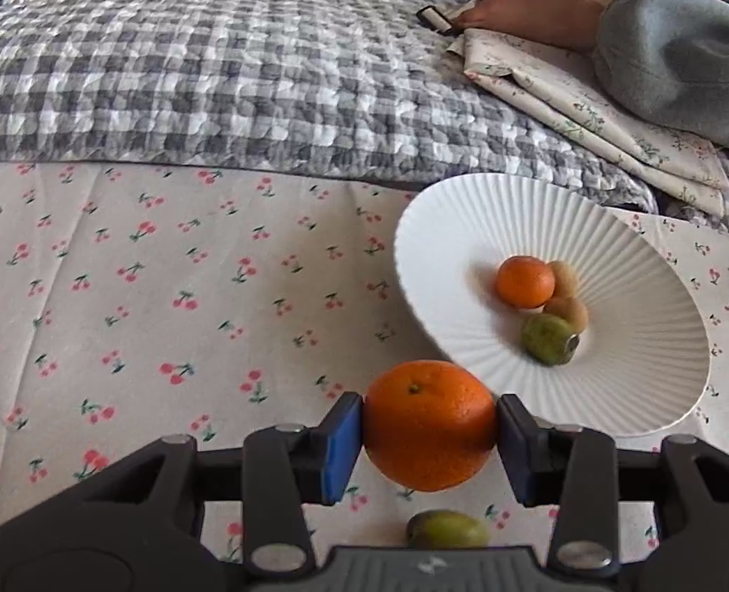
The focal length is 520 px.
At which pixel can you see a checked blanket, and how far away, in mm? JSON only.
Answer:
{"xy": [192, 58], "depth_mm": 369}

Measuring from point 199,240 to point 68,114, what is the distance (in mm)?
161

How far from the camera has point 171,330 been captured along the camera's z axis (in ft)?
0.90

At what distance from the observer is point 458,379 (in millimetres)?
143

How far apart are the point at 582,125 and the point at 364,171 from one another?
0.722 feet

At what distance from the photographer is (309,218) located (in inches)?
14.00

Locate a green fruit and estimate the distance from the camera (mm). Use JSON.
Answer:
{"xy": [446, 529], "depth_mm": 205}

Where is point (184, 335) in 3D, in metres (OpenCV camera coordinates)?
(-0.100, 0.022, 0.275)

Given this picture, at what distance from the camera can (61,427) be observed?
0.22m

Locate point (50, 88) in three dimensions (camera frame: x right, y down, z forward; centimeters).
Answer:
(-25.3, -15.8, 33.2)

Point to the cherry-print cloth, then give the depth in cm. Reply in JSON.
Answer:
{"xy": [88, 302], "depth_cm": 27.4}

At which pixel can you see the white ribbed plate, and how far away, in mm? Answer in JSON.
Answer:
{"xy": [647, 372], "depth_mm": 287}

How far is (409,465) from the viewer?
137 mm

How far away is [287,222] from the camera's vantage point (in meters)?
0.35

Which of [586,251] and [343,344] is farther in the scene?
[586,251]

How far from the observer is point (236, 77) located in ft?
1.22

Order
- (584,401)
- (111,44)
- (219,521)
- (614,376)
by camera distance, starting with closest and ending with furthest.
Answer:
1. (219,521)
2. (584,401)
3. (614,376)
4. (111,44)

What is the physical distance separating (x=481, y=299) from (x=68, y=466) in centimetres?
25.6

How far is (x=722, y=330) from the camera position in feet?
1.17

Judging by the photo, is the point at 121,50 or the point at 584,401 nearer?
the point at 584,401

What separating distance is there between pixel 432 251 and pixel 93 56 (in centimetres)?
31.3
